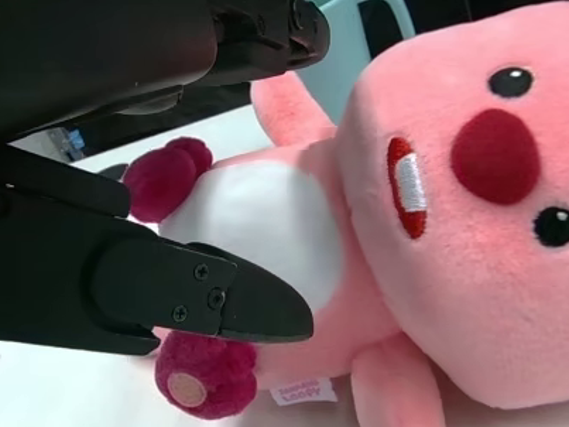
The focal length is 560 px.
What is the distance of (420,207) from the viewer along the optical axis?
13.8 cm

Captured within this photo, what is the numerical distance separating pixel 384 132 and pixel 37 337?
0.097 metres

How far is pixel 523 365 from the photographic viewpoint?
13.8 centimetres

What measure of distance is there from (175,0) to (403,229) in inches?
3.30

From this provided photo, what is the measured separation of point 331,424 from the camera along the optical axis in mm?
200

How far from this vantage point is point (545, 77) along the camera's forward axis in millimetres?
138

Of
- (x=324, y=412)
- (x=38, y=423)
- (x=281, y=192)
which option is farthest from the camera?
(x=38, y=423)

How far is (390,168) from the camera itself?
143mm

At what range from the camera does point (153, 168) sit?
0.166 metres

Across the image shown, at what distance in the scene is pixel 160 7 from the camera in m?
0.076

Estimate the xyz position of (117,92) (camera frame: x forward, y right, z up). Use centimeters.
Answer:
(7.5, -2.3, 1.7)

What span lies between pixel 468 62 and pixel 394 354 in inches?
3.29

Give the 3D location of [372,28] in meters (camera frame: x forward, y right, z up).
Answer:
(0.879, 0.133, 0.284)

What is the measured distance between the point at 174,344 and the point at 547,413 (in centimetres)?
11.5

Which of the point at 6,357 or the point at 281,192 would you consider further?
the point at 6,357

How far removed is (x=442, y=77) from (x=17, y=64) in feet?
0.370

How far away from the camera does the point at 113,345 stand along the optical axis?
94 mm

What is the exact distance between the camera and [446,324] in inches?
5.52

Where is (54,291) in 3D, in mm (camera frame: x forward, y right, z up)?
(87, -37, -13)

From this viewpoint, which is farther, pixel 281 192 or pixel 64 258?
pixel 281 192

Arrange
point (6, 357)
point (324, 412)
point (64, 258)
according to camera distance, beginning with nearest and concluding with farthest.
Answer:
point (64, 258) < point (324, 412) < point (6, 357)

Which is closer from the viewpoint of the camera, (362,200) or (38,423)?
(362,200)
